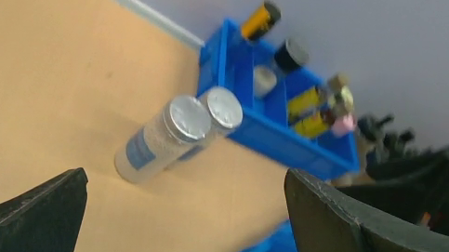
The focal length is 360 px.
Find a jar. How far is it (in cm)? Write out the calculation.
Pixel: (181, 126)
Opposite edges: (146, 123), (177, 157)
Apparent size = sqrt((177 - 146)^2 + (157 - 123)^2) = 46 px
Physical size: about 5.5 cm
Distance from the camera = focal length * physical size / apparent size = 360 * 5.5 / 46 = 43.0 cm
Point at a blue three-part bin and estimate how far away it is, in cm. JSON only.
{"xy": [229, 58], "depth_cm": 67.0}
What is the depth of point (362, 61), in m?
0.734
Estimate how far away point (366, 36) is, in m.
0.686
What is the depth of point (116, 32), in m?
0.609
